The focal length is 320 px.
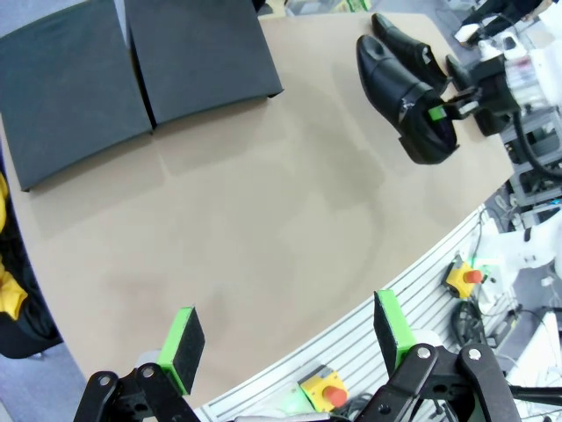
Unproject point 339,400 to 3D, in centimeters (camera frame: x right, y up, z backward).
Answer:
(11.0, -35.2, -53.2)

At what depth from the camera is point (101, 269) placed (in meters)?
0.41

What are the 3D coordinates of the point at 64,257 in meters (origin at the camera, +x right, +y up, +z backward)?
(-0.319, -0.061, -0.390)

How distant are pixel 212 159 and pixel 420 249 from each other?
442 mm

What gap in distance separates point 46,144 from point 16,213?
0.427ft

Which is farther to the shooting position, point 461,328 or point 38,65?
point 461,328

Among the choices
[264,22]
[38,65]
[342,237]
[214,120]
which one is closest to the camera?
[38,65]

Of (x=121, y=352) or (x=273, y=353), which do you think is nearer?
(x=121, y=352)

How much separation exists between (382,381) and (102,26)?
0.91 meters

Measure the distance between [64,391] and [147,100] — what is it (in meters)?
1.32

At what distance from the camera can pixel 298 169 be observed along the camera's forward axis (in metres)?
0.55

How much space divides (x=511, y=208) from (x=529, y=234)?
5.507ft

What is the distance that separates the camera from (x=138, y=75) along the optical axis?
0.41m

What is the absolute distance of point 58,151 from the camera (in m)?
0.35

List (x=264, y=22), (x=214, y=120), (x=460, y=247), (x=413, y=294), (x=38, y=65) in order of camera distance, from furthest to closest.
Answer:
(x=460, y=247) → (x=413, y=294) → (x=264, y=22) → (x=214, y=120) → (x=38, y=65)

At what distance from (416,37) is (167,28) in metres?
0.72

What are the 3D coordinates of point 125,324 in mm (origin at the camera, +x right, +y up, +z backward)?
(-227, -158, -405)

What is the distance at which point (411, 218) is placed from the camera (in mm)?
620

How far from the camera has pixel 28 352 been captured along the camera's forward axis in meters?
0.68

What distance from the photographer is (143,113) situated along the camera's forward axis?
0.41 metres

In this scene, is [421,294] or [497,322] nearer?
[421,294]

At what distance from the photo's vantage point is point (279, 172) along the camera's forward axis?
1.761 feet

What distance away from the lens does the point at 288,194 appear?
0.53 metres
